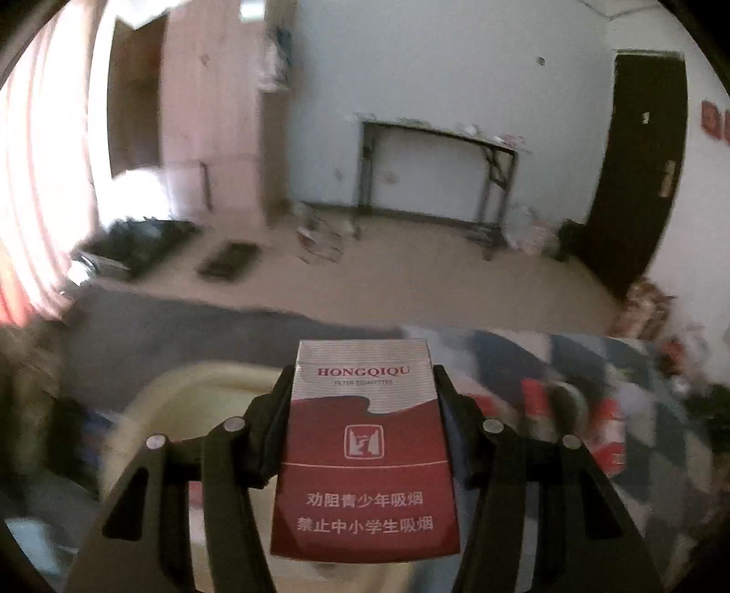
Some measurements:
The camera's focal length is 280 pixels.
1. Tell me the distance from the viewpoint to the red-and-silver cigarette pack located at (x=365, y=449). (Unit: feet)
around 0.3 ft
2. Compute the norm of the vector from the surface at (x=450, y=401) to the surface at (x=336, y=154). (Unit: feet)
around 6.8 ft
3. Which is nearer to the camera, would you say: the cream basin located at (x=183, y=406) or the surface at (x=497, y=222)?
the cream basin located at (x=183, y=406)
4. At what distance from the camera does the surface at (x=443, y=439) appear in feet?
around 0.3 ft
5. Distance from camera: which is greater, the surface at (x=231, y=112) or the surface at (x=336, y=154)?
the surface at (x=336, y=154)
6. Looking at this photo, what's the depth of the surface at (x=450, y=401) in feet?
around 0.3 ft
